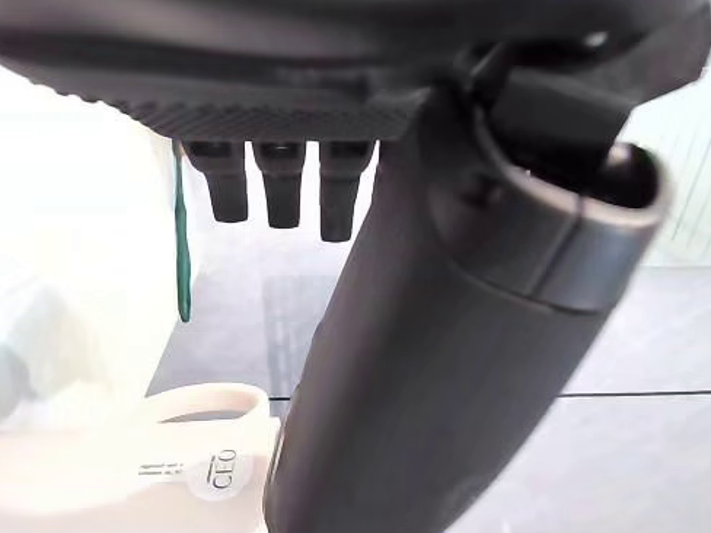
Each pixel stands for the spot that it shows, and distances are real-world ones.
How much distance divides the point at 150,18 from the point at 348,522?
0.280 ft

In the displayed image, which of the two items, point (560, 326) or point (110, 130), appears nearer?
point (560, 326)

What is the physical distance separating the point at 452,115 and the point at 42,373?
220mm

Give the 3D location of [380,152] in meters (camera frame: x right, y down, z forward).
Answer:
(0.004, -0.017, 0.067)

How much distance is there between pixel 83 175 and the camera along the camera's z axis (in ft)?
0.890

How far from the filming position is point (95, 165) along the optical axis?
289 mm

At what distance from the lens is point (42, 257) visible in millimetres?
198

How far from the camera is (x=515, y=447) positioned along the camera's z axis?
0.233 ft

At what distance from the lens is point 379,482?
7.6 cm

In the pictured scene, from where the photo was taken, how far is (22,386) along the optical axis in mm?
178

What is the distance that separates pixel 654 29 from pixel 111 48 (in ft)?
0.198

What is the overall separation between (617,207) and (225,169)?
0.111 meters

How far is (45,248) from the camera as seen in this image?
203 mm

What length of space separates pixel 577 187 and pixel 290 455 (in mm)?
69

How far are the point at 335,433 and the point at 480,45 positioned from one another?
61mm

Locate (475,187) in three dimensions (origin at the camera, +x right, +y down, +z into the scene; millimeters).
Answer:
(14, -9, 53)

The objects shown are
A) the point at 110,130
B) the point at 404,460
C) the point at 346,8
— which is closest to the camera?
the point at 346,8

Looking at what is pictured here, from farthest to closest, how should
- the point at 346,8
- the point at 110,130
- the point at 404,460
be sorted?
the point at 110,130 → the point at 404,460 → the point at 346,8

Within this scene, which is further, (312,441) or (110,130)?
(110,130)

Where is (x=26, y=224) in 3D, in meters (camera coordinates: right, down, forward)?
(-0.165, -0.021, 0.208)

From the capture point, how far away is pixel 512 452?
0.234 ft

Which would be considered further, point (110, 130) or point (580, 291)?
point (110, 130)

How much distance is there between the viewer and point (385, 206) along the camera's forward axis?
63 millimetres
